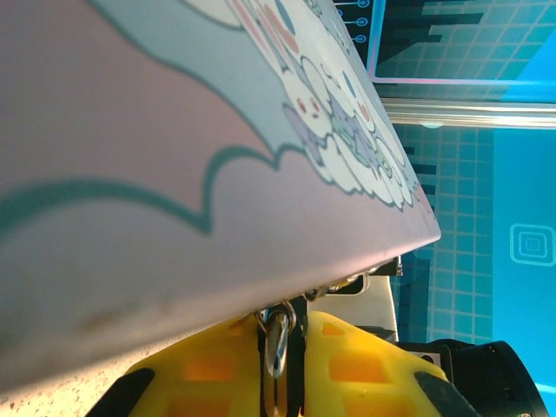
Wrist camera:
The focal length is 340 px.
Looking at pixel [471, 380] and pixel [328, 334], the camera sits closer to pixel [328, 334].
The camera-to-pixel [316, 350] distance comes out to 7.0 centimetres.
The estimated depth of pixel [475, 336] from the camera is 60.5 centimetres.
